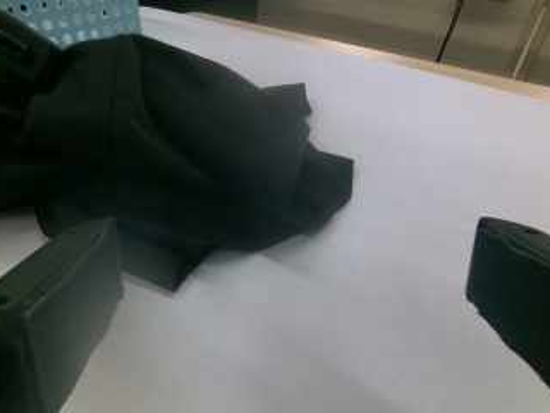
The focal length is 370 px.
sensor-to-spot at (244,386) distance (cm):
12.7
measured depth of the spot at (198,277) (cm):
16.3
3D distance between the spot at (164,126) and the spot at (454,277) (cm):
15.2
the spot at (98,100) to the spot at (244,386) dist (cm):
14.2
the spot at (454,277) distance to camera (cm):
16.6
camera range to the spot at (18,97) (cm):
19.1
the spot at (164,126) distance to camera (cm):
18.2
